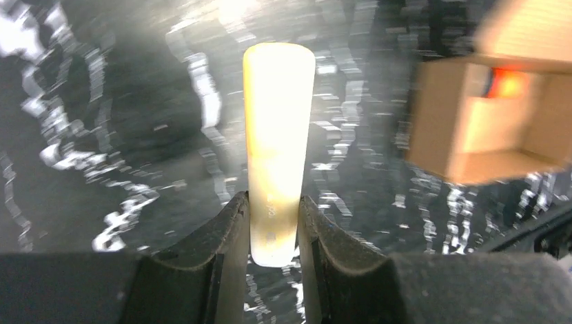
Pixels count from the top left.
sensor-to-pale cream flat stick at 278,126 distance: 0.106 m
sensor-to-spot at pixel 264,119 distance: 0.104 m
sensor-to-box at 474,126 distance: 0.318 m
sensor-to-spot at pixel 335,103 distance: 0.245 m
